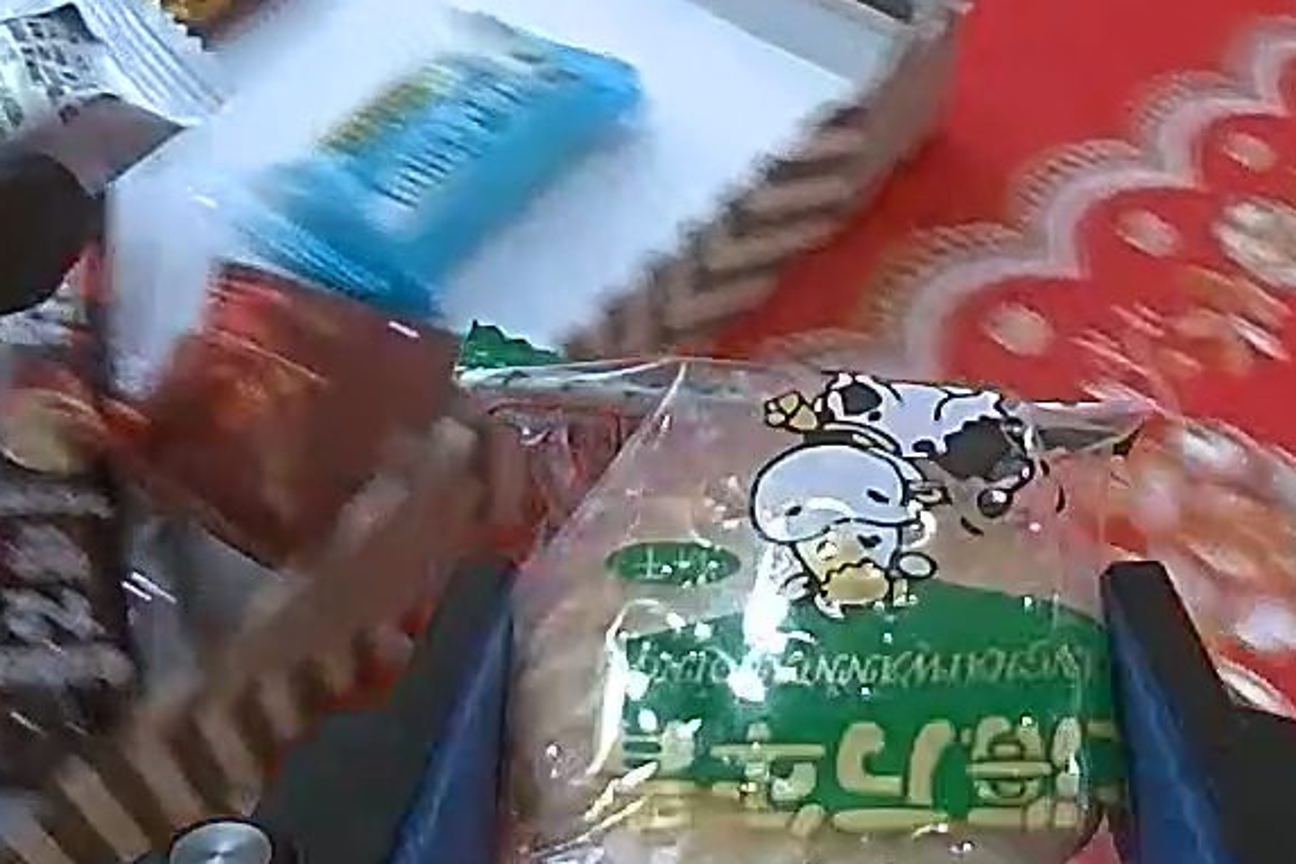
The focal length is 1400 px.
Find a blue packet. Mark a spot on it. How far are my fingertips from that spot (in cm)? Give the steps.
Where the fingertips would meet: at (815, 653), depth: about 12.9 cm
Blue packet: at (462, 141), depth: about 25.0 cm
Forward = object depth - fingertip depth = 25.0 - 12.9 = 12.1 cm
Right of the fingertips: about -6.4 cm
Down from the fingertips: about -6.0 cm
Total distance = sqrt(forward^2 + right^2 + down^2) = sqrt(12.1^2 + (-6.4)^2 + (-6.0)^2) = 14.9 cm
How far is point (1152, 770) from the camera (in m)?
0.093
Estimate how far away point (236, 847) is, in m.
0.074
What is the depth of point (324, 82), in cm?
29.3
